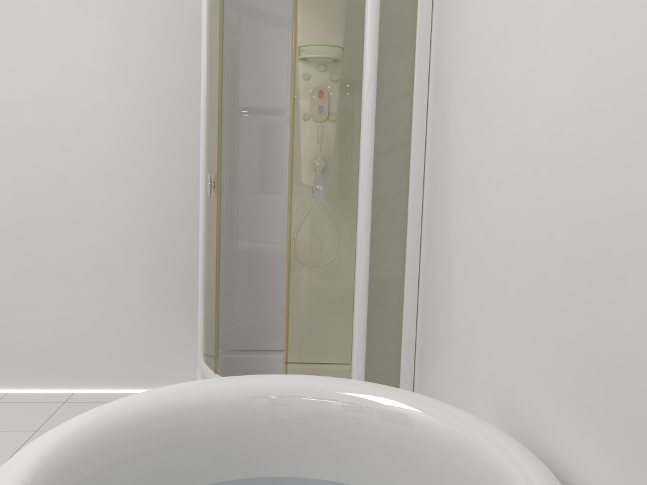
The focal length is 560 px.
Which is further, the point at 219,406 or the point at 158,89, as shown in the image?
the point at 158,89

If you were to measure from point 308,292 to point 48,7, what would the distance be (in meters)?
1.99

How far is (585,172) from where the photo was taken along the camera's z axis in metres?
1.02

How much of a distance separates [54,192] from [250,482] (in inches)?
84.3

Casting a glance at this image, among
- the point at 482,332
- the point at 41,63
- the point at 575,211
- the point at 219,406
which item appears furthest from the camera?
the point at 41,63

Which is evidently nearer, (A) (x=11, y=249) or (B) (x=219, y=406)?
(B) (x=219, y=406)

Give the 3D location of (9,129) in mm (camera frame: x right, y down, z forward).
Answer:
(-1580, -568, 2821)

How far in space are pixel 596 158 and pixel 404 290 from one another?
1.23 m

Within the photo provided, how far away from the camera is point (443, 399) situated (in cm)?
183

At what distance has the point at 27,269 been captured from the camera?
290 cm

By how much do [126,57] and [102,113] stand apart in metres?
0.31

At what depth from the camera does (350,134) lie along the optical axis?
206 centimetres

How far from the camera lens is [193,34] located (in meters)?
2.85

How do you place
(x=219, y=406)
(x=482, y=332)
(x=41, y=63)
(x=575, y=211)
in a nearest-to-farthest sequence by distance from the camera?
1. (x=575, y=211)
2. (x=219, y=406)
3. (x=482, y=332)
4. (x=41, y=63)

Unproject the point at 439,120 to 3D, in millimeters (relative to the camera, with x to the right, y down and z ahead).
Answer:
(405, -427, 1956)

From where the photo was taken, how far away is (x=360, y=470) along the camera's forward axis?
1.30m

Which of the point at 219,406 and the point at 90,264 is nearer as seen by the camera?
the point at 219,406

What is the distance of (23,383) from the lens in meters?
2.95

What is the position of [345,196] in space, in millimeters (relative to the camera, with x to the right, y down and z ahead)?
(81, -171, 2087)

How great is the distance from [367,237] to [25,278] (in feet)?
6.24

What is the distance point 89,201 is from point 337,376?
1628mm

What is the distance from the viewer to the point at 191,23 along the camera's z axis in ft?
9.33

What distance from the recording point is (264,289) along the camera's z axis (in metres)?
2.98
